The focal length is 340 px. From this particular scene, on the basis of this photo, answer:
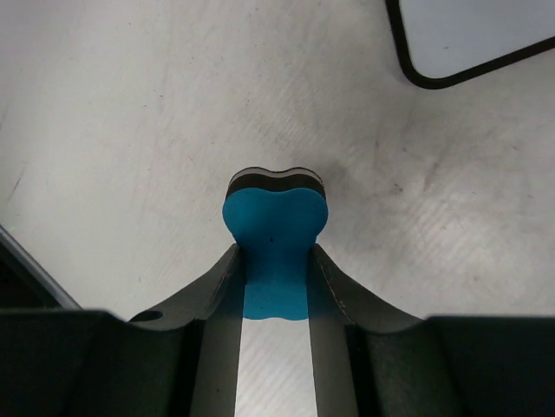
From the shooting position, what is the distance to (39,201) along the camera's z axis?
28.5 cm

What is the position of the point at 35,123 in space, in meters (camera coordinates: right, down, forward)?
(-0.201, -0.074, 0.277)

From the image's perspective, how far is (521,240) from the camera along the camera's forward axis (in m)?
0.183

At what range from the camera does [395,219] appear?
20.1 centimetres

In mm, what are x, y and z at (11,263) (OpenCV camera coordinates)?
(-234, 44, 294)

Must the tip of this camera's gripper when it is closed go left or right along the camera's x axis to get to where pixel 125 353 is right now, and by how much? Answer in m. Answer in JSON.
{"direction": "left", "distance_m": 0.016}

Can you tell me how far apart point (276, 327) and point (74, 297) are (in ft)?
0.594

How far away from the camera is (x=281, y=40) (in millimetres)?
209

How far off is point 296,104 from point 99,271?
0.673 ft

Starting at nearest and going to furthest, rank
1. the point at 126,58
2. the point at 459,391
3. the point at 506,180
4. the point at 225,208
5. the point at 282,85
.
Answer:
the point at 459,391, the point at 225,208, the point at 506,180, the point at 282,85, the point at 126,58

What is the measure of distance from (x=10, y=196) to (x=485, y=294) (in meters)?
0.373

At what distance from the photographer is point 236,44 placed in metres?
0.218

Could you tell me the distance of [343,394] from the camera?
6.9 centimetres

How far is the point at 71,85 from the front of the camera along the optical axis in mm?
261

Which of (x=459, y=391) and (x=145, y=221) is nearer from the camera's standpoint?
(x=459, y=391)

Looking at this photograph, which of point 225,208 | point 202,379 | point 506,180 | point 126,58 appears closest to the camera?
point 202,379

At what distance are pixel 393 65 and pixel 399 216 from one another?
8.7cm

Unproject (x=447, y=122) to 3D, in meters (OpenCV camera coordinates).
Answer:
(0.094, -0.051, 0.187)

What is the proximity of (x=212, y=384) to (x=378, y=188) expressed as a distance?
6.27 inches

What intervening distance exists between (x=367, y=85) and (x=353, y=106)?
14 mm

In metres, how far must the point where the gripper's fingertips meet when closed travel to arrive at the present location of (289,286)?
0.016

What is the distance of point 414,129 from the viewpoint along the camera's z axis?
19.3 centimetres

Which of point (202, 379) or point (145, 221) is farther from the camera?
point (145, 221)

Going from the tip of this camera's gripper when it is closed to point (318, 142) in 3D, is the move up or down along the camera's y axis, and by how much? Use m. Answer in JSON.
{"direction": "up", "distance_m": 0.061}

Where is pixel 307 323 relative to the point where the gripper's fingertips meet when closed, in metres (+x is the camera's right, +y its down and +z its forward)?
(0.021, 0.056, 0.076)

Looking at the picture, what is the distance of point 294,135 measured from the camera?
0.214 meters

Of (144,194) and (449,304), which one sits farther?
(144,194)
